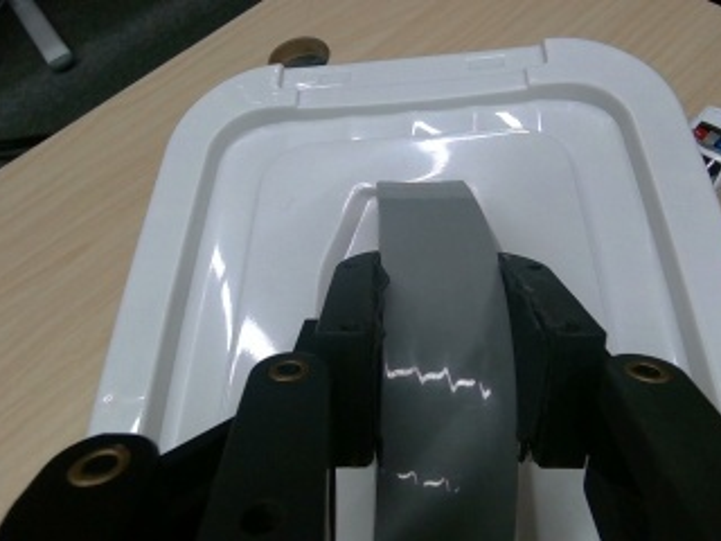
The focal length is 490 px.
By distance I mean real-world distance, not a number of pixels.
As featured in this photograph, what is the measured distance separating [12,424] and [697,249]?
0.340 meters

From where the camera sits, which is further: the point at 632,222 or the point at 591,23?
the point at 591,23

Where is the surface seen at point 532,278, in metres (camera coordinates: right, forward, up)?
(0.034, 0.093, -0.002)

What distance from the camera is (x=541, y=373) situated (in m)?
0.076

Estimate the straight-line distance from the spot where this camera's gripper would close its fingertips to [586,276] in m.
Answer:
0.058

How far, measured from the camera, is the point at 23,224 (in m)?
0.356

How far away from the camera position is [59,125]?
4.451 ft

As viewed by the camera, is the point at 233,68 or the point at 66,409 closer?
the point at 66,409

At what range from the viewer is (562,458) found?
7.9cm

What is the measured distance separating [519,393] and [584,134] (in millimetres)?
120

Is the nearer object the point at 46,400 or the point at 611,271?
the point at 611,271

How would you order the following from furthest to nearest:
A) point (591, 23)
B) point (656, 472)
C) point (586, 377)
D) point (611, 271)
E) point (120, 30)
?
point (120, 30)
point (591, 23)
point (611, 271)
point (586, 377)
point (656, 472)

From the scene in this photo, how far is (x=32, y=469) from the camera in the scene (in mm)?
271

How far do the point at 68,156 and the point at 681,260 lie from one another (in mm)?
406

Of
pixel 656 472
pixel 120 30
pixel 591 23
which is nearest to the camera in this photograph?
pixel 656 472

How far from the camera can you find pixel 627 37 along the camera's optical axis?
1.156ft

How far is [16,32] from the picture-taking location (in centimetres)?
158.9

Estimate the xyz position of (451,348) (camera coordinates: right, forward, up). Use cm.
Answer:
(1.7, 9.0, -1.4)

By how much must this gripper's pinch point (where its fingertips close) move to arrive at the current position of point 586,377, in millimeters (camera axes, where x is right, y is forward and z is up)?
(18, -38, -9)

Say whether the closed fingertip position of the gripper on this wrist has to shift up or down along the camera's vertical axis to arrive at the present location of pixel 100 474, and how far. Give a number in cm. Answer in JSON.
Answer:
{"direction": "down", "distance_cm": 1.8}

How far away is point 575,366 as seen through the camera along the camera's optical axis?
0.244 feet

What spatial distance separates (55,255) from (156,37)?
1.385m

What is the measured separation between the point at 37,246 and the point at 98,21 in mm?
1539

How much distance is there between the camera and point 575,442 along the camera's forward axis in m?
0.078

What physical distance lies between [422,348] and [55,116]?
1.595 meters

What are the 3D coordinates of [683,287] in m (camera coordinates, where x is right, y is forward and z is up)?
(0.084, 0.120, -0.004)

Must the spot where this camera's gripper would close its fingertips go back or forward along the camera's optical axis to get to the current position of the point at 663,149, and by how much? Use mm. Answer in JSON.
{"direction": "forward", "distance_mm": 40}
